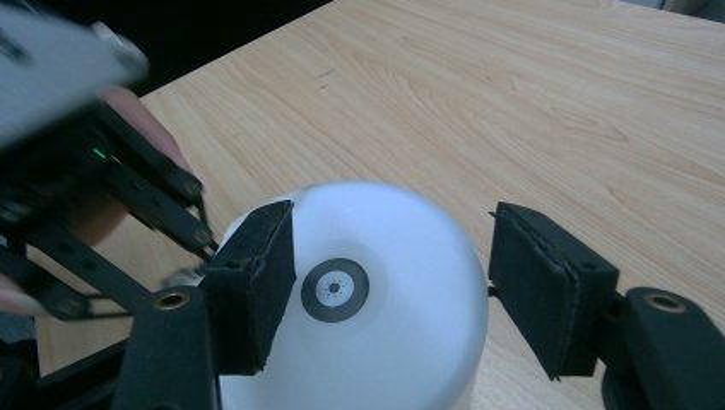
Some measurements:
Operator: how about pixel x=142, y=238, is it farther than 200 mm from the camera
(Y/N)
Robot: Y.
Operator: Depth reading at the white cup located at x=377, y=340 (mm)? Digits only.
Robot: 83
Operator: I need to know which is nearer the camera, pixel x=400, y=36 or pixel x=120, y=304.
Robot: pixel x=120, y=304
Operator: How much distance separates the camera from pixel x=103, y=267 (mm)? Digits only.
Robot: 138
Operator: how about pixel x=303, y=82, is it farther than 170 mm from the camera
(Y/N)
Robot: Y.
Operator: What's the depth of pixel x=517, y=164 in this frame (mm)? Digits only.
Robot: 273
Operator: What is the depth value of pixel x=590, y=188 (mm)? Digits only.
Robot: 249
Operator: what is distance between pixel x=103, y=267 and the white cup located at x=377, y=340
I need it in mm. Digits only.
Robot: 115
